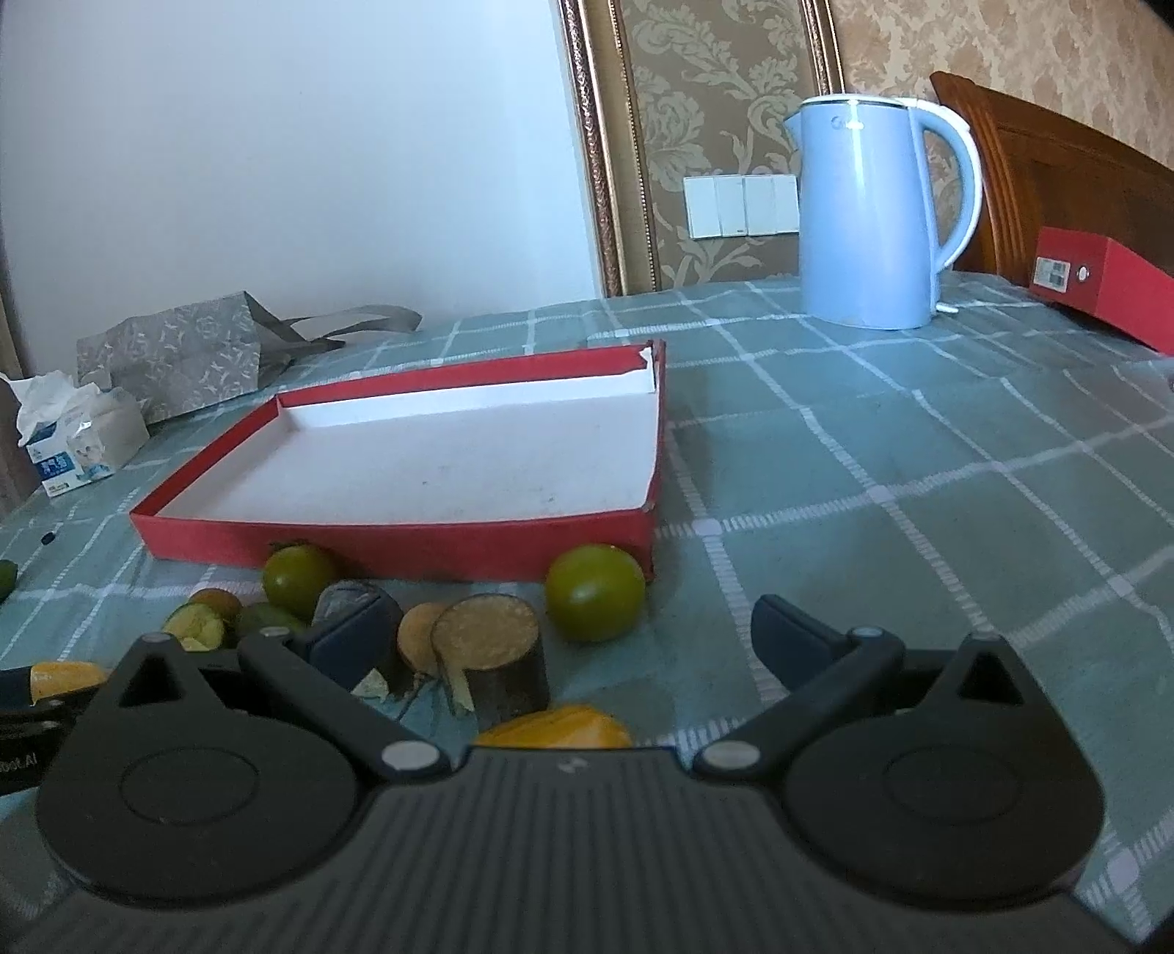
1. Give me the width of the green round fruit seen at (596,581), please. Report lengths in centimeters.
3.4 cm
2. between the green round fruit seen at (596,581) and the blue kettle which is further from camera
The blue kettle
3. depth of the red box seen at (569,428)
Report lengths in centimeters.
34.2 cm
4. Give an estimate of the distance between the cut brown stub seen at (486,641) and the red box seen at (569,428). Report lengths in centimeters.
20.2 cm
